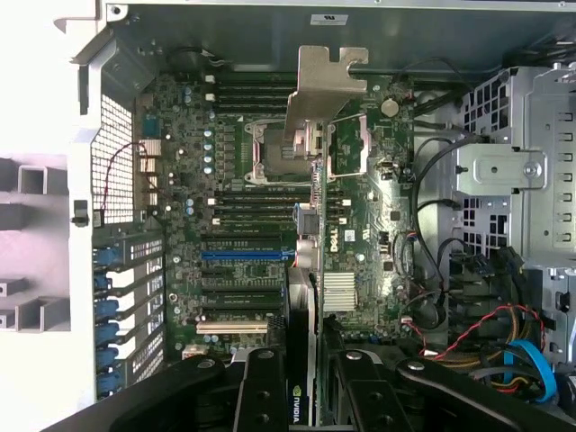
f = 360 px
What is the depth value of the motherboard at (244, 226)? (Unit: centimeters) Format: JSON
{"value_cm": 40.3}
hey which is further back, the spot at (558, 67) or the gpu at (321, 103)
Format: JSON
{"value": "spot at (558, 67)"}
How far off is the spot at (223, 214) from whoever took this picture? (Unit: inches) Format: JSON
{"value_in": 15.7}
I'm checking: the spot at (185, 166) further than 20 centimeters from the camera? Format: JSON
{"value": true}
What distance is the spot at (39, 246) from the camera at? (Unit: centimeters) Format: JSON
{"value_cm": 41.4}
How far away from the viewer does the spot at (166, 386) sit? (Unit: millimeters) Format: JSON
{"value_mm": 86}
